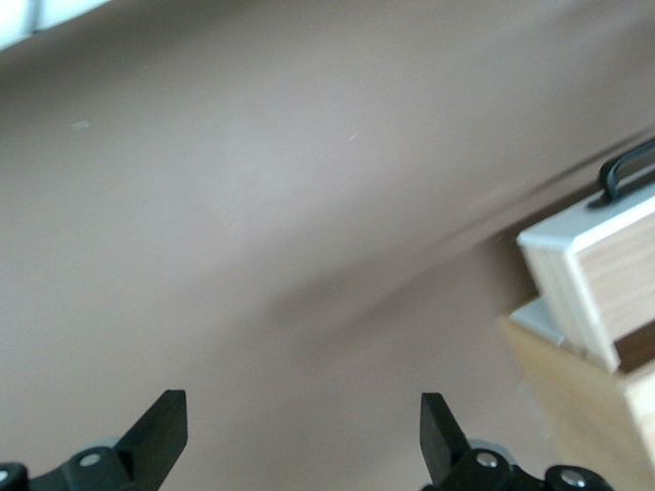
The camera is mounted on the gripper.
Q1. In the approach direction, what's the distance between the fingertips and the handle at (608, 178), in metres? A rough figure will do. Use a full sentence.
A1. For the fingertips to be even with the handle at (608, 178), the arm must advance 0.25 m.

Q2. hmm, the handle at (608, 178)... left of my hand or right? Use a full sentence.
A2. To reach the handle at (608, 178), the hand has to go right.

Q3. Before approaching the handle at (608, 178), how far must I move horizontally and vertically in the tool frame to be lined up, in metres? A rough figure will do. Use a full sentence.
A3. To center the handle at (608, 178) on the tool axis, the gripper moves 0.29 m right and 0.11 m up.

